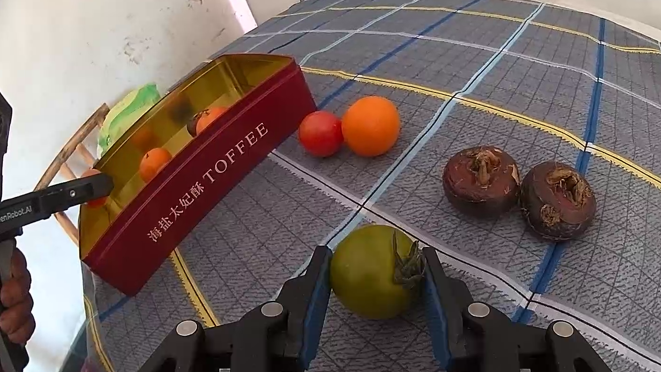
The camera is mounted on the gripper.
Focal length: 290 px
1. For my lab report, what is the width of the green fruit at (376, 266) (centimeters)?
3 centimeters.
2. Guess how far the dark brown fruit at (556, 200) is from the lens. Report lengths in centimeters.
11 centimeters.
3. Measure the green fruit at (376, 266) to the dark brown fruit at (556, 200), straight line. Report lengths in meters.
0.09 meters.
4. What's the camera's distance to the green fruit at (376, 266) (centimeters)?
10 centimeters.
